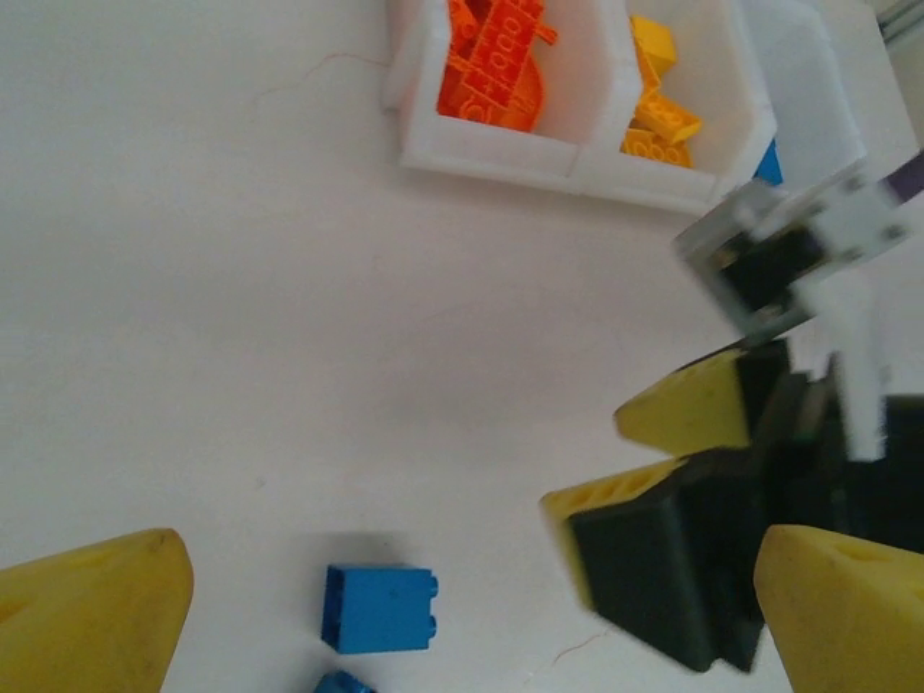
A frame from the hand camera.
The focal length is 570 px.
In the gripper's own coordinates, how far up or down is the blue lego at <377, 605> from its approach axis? down: 12.3 cm
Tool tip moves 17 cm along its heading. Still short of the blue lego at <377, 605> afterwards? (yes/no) no
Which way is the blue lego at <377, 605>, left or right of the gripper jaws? left
